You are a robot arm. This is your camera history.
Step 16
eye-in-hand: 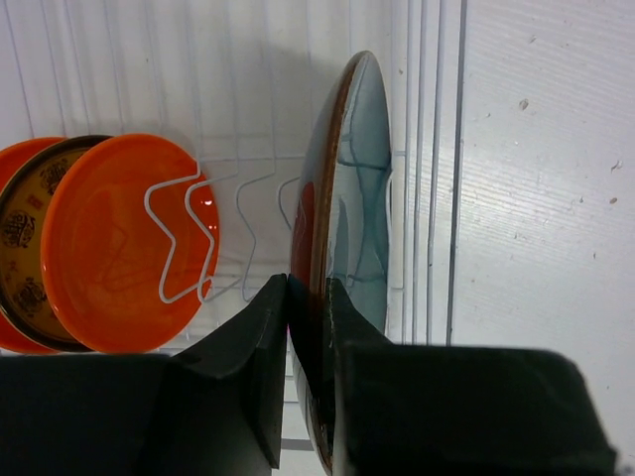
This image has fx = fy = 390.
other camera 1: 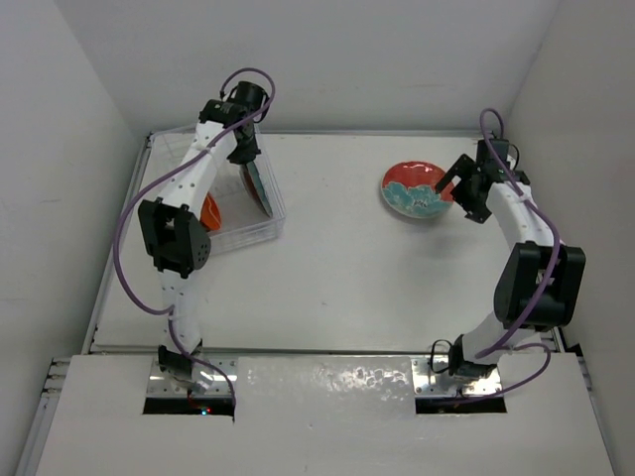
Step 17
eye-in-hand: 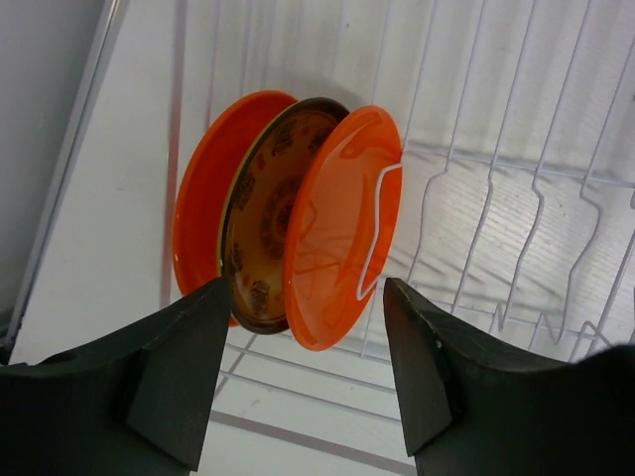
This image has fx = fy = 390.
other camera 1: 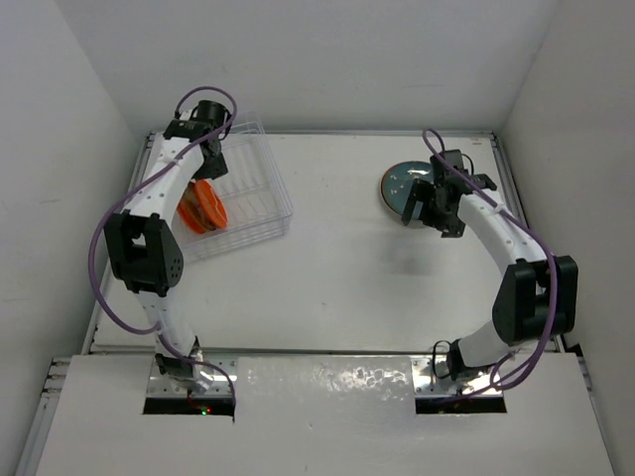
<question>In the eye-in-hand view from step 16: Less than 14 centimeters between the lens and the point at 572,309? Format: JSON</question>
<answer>{"answer": false}</answer>
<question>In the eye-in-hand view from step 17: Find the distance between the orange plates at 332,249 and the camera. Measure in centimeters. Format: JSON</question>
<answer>{"answer_cm": 22.6}</answer>
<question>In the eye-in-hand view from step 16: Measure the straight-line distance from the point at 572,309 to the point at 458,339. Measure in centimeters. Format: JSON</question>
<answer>{"answer_cm": 9.9}</answer>
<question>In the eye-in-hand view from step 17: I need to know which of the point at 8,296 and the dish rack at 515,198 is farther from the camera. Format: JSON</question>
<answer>{"answer": "point at 8,296"}</answer>
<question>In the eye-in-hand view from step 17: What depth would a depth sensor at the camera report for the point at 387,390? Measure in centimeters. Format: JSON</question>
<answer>{"answer_cm": 33.6}</answer>
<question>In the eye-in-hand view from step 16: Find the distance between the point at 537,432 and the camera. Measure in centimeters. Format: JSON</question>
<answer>{"answer_cm": 3.0}</answer>
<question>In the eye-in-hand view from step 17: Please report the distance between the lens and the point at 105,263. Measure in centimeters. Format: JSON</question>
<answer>{"answer_cm": 37.9}</answer>
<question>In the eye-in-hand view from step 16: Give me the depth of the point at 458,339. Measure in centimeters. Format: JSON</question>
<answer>{"answer_cm": 34.9}</answer>
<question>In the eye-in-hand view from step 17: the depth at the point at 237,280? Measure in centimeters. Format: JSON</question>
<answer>{"answer_cm": 21.3}</answer>
